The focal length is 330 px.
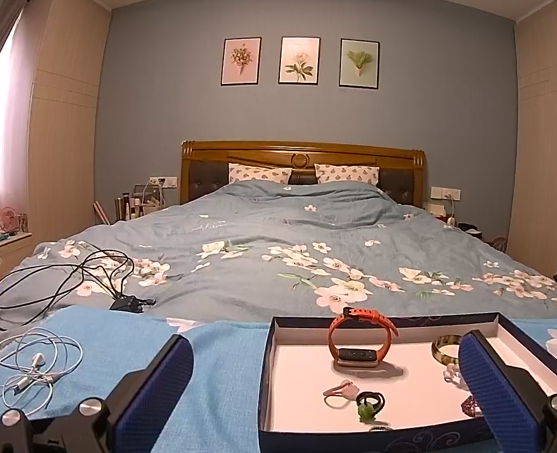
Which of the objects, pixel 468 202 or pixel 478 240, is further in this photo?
pixel 468 202

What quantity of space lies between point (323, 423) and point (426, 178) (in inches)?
94.28

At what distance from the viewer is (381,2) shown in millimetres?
2110

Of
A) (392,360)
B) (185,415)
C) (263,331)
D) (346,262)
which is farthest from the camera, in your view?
(346,262)

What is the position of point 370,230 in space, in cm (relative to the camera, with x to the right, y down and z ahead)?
(41.4, 1.7, 146.0)

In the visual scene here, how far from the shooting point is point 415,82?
86.53 inches

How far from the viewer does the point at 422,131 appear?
7.415 feet

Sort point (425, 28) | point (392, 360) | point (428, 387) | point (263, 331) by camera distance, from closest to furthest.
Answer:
1. point (428, 387)
2. point (392, 360)
3. point (263, 331)
4. point (425, 28)

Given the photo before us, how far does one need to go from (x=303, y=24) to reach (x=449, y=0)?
125.1cm

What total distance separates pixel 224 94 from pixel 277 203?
3.582ft

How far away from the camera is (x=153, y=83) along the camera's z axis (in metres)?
2.44

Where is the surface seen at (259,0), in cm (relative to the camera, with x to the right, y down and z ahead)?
(-21.8, -181.6, 222.6)

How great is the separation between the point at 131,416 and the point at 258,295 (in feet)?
1.82

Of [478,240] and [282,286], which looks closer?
[282,286]

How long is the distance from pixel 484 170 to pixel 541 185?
50.5 centimetres

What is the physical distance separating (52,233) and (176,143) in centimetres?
123.5

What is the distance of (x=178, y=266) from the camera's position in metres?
0.92

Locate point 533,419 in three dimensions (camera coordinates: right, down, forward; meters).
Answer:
(0.059, 0.046, 0.051)

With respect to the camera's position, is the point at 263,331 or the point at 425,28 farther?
the point at 425,28

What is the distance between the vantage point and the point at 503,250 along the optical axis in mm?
2316

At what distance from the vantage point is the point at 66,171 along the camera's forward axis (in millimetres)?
2264

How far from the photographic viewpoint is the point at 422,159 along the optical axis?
2.25m

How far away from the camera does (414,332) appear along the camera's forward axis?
0.36 metres
